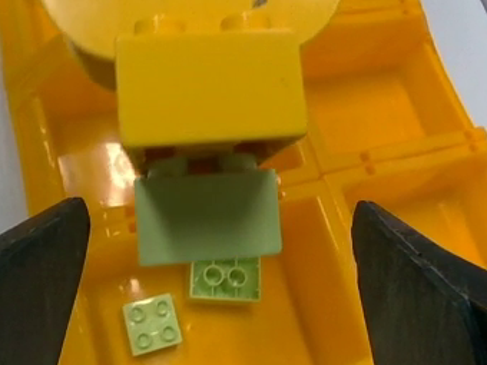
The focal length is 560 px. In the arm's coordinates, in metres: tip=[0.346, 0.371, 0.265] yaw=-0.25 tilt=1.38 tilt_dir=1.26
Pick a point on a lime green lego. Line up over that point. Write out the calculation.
Lime green lego: pixel (151, 321)
Spot straight below the gripper: (217, 212)
Gap right in the image ≈ 0.011 m, ignoring height (the point only appears left of the landing spot because of the viewpoint)
Gap up in the image ≈ 0.014 m, ignoring height (the point only appears below the landing spot because of the viewpoint)
Image right, in the arm's axes = (cos(yaw), sin(yaw)) = (cos(-0.25), sin(-0.25)) = (0.969, -0.247)
Image up, in the arm's axes = (-sin(yaw), cos(yaw)) = (0.247, 0.969)
Move = gap right × image right + gap up × image up = 0.011 × (0.969, -0.247) + 0.014 × (0.247, 0.969) = (0.014, 0.011) m
Goal = tip + move = (0.346, 0.371) + (0.014, 0.011) = (0.360, 0.382) m
Length of the move = √(0.014² + 0.011²) = 0.018 m
Lined up before the move (within 0.02 m)? 0.018 < 0.02, so yes
